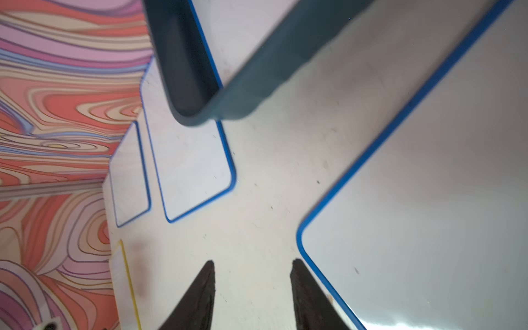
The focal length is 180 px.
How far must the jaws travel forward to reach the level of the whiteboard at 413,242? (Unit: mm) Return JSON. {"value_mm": 29}
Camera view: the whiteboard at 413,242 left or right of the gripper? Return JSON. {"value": "right"}
